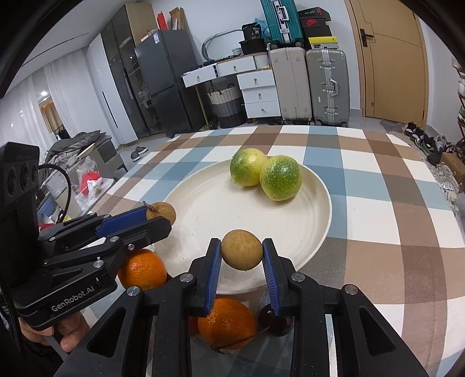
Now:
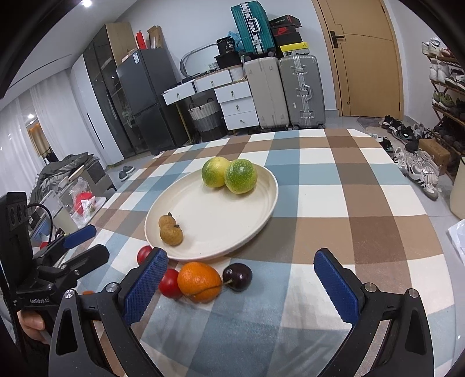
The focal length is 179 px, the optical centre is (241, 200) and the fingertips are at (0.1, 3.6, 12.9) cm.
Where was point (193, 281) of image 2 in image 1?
[220, 328]
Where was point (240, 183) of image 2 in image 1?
[282, 189]
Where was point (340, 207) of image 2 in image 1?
[392, 231]
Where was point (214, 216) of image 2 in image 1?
[244, 225]
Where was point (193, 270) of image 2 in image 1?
[221, 313]
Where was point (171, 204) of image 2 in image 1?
[187, 201]
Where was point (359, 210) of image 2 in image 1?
[410, 236]
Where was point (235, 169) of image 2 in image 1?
[277, 169]
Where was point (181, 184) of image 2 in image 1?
[201, 177]
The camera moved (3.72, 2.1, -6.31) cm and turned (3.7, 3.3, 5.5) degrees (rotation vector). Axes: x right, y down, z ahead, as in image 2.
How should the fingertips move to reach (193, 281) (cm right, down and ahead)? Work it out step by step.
In image 1: (220, 328)
Lens distortion: too large to triangulate
Depth ≈ 15.9 cm
Right of the camera ≈ -4.7 cm
Down from the camera ≈ 8.0 cm
From the fingertips = (right, down, depth) − fingertips = (-4.7, 8.0, 15.9) − (0.1, 3.6, 12.9) = (-4.8, 4.4, 3.0) cm
Is that point where the fingertips would close? no
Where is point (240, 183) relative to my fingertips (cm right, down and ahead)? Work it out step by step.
In image 1: (282, 189)
Lens distortion: small
Corrected for the turn = (282, 189) rotated by (-3.7, -3.3, -5.5) degrees = (271, 197)
Shift in x = 271 − 240 = 31 px
Pixels from centre = 271 − 241 = 30 px
Depth = (focal length × move right − pixels from centre × move ahead) ÷ shift = (179 × 3.72 − 30 × (-6.31)) ÷ 31 = (665.88 − (-189.3)) ÷ 31 = 855.18 ÷ 31 = 27.6 cm
Right of the camera ≈ 0.0 cm
Down from the camera ≈ -2.6 cm
From the fingertips = (right, down, depth) − fingertips = (0.0, -2.6, 27.6) − (0.1, 3.6, 12.9) = (-0.1, -6.2, 14.7) cm
Is that point where the fingertips would close? no
